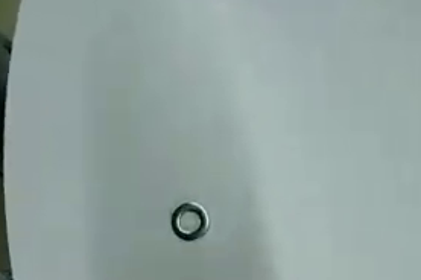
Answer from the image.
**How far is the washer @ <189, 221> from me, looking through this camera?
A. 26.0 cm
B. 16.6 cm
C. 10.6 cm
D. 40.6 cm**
B.

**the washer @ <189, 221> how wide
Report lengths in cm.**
2.0 cm

